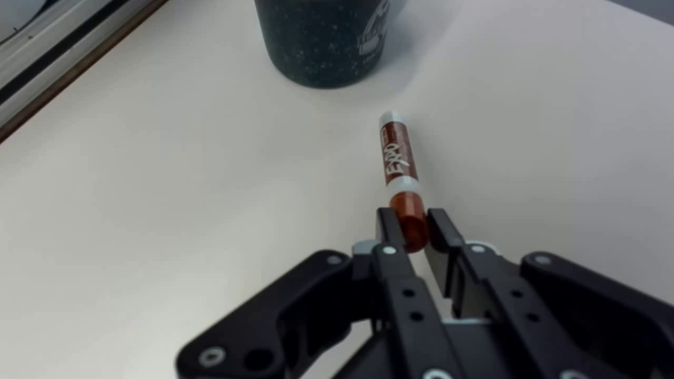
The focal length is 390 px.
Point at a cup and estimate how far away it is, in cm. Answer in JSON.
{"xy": [324, 35], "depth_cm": 24.8}
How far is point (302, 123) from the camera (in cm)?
28.5
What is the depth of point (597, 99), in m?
0.292
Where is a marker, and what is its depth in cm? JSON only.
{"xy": [403, 187], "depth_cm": 17.6}
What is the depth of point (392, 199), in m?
0.174
